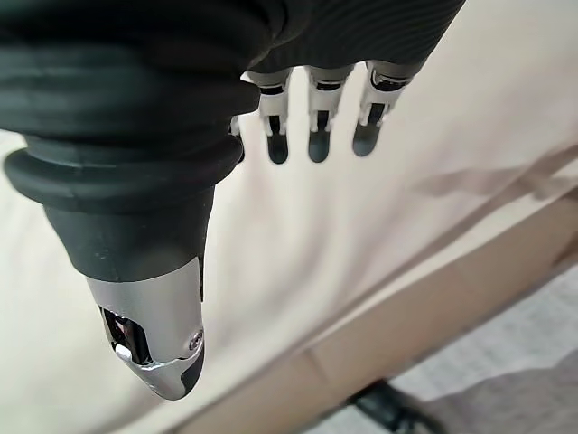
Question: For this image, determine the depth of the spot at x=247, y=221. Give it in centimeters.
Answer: 25.0 cm

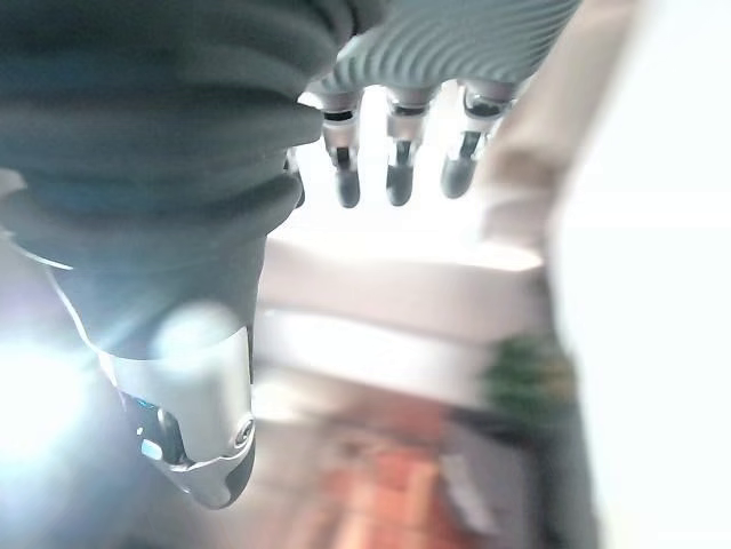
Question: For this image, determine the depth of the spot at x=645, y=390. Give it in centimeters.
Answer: 62.1 cm

